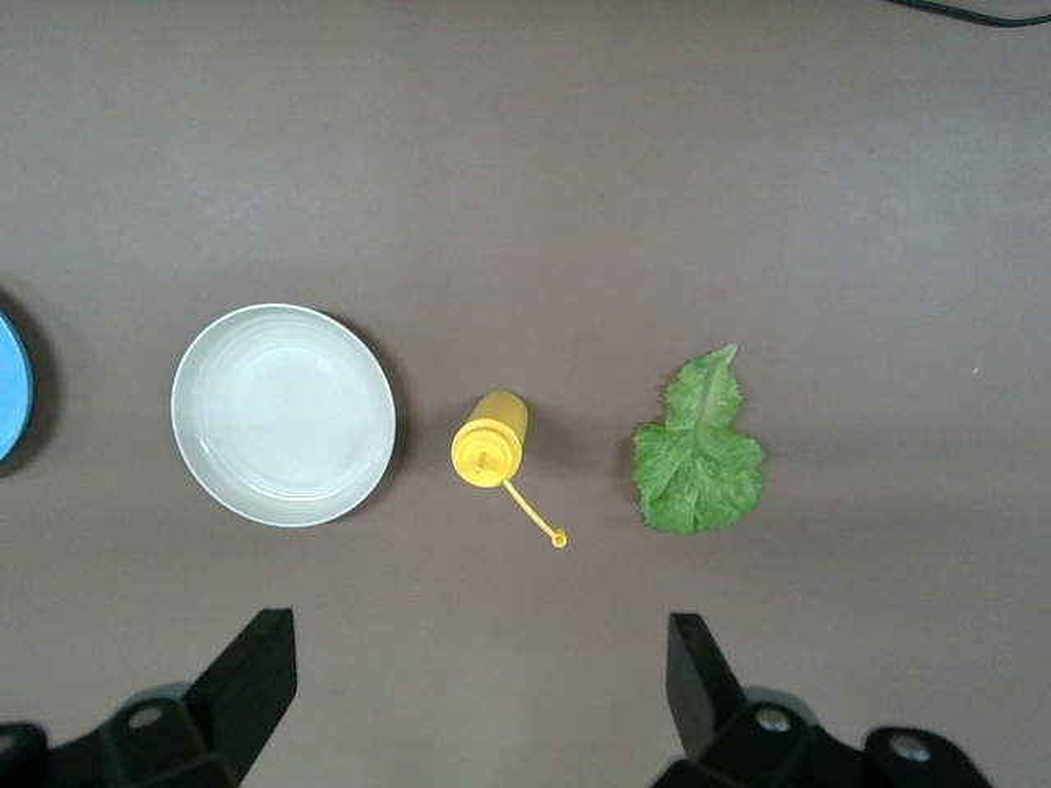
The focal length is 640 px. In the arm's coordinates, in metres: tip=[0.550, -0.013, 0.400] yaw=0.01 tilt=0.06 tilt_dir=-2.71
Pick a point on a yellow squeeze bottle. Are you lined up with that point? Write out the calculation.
Yellow squeeze bottle: at (490, 442)
Spot straight below the gripper: (536, 401)
Gap right in the picture ≈ -0.026 m
Gap up in the picture ≈ -0.006 m
Picture right, in the arm's axes = (cos(yaw), sin(yaw)) = (cos(0.01), sin(0.01)) = (1.000, 0.010)
Picture up, in the arm's axes = (-sin(yaw), cos(yaw)) = (-0.010, 1.000)
Move = gap right · picture right + gap up · picture up = -0.026 · (1.000, 0.010) + (-0.006) · (-0.010, 1.000) = (-0.026, -0.006) m
Goal = tip + move = (0.550, -0.013) + (-0.026, -0.006) = (0.524, -0.019) m
Distance to move = √((-0.026)² + (-0.006)²) = 0.027 m
Lined up (within 0.02 m)? 0.027 ≥ 0.02, so no
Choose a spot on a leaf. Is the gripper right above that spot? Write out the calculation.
Leaf: at (698, 476)
Spot straight below the gripper: (536, 401)
Gap right in the picture ≈ 0.139 m
Gap up in the picture ≈ -0.064 m
Picture right, in the arm's axes = (cos(yaw), sin(yaw)) = (cos(0.01), sin(0.01)) = (1.000, 0.010)
Picture up, in the arm's axes = (-sin(yaw), cos(yaw)) = (-0.010, 1.000)
Move = gap right · picture right + gap up · picture up = 0.139 · (1.000, 0.010) + (-0.064) · (-0.010, 1.000) = (0.140, -0.063) m
Goal = tip + move = (0.550, -0.013) + (0.140, -0.063) = (0.690, -0.076) m
Distance to move = √(0.140² + (-0.063)²) = 0.154 m
Lined up (within 0.02 m)? 0.154 ≥ 0.02, so no
